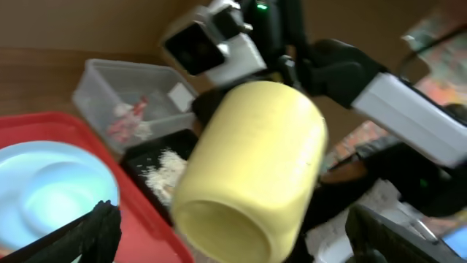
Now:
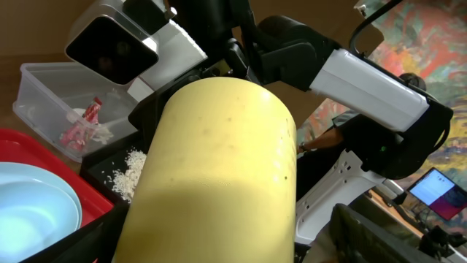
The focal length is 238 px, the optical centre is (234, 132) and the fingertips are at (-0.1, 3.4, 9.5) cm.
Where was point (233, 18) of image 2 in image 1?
[291, 37]
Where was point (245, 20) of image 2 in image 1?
[301, 40]
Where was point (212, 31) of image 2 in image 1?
[270, 47]
